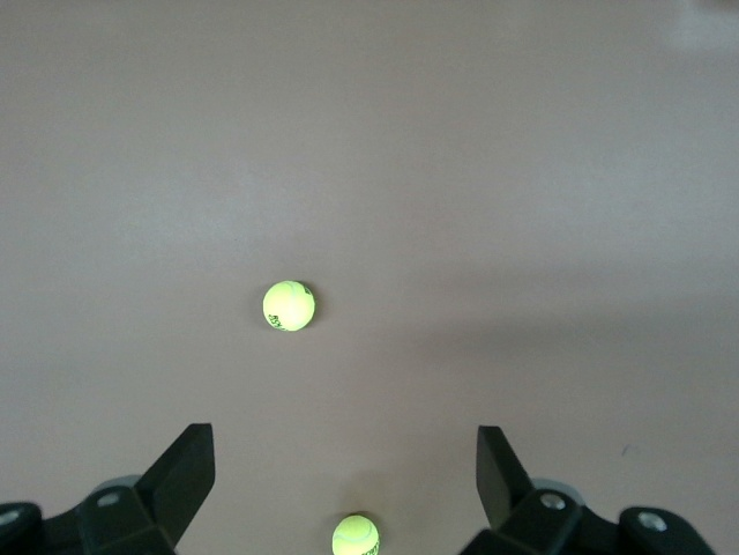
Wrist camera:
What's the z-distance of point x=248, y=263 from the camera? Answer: Roughly 0.633 metres.
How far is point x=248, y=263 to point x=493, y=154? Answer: Roughly 0.377 metres.
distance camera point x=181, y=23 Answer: Roughly 0.603 metres.
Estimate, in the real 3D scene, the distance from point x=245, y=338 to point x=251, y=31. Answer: Roughly 0.423 metres.
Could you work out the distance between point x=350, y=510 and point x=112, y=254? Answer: Roughly 0.508 metres.
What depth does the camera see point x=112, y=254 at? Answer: Roughly 0.628 metres.
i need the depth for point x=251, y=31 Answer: Roughly 0.605 metres.
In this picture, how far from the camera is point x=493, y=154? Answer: Roughly 0.626 metres.
